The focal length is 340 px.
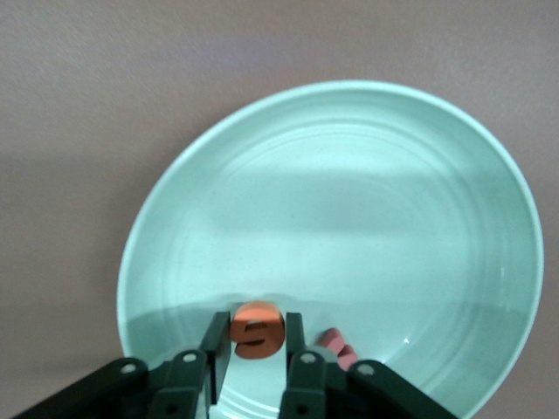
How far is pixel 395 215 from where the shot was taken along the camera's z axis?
17.2 cm

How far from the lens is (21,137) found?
0.476 ft

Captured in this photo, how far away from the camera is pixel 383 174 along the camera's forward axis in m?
0.166

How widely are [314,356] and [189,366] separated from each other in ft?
0.141

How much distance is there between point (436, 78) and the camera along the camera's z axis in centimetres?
16.4

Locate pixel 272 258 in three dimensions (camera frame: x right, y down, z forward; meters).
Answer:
(-0.004, 0.024, 0.169)

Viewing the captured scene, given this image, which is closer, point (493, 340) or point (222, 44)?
point (222, 44)

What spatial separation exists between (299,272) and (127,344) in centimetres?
8.4

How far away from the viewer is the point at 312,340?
18.3cm

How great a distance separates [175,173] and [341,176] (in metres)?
0.078

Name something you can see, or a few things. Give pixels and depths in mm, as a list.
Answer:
- pale green plate [349,219]: 170 mm

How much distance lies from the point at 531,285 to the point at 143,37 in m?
0.216

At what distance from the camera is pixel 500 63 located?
0.167m

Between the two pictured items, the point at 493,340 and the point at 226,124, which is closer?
the point at 226,124

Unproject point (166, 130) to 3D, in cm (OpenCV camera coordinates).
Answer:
(-5.2, -3.6, 15.3)

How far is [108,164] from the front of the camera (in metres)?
0.152

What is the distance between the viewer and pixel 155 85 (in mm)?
148

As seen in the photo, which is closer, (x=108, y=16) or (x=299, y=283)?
(x=108, y=16)
